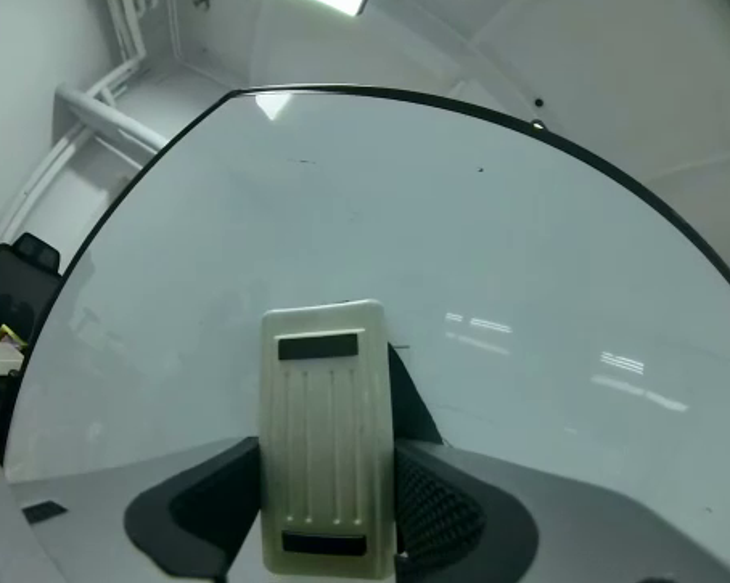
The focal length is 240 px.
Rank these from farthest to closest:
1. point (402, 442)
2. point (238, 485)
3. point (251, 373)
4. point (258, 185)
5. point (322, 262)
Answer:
point (258, 185), point (322, 262), point (251, 373), point (402, 442), point (238, 485)

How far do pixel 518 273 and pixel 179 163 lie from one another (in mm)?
361

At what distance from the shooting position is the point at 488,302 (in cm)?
12.9

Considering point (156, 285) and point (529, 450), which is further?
point (156, 285)

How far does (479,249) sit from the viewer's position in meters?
0.145

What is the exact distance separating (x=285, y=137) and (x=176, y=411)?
25.6 centimetres

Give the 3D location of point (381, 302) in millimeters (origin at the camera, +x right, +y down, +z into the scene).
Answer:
(9, 6, 132)

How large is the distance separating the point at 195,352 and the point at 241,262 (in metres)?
0.067

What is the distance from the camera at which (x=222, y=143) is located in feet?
0.776

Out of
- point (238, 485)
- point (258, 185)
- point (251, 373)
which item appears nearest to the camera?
point (238, 485)

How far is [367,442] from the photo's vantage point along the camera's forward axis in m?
0.075

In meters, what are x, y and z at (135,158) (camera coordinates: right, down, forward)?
(-1.810, -1.195, 1.406)

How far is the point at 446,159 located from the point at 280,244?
0.143 metres

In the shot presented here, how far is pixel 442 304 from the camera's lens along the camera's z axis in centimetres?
13.0

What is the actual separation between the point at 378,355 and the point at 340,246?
8.3 centimetres

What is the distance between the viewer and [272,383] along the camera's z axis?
0.083m

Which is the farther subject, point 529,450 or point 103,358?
point 103,358

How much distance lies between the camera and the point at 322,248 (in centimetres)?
15.1

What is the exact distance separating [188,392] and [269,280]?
0.085 metres

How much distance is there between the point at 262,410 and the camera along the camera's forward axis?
0.259 ft

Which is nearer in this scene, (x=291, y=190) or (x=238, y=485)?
(x=238, y=485)

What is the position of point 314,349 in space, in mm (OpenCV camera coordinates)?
(-19, 22, 89)

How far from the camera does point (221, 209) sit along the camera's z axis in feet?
0.593
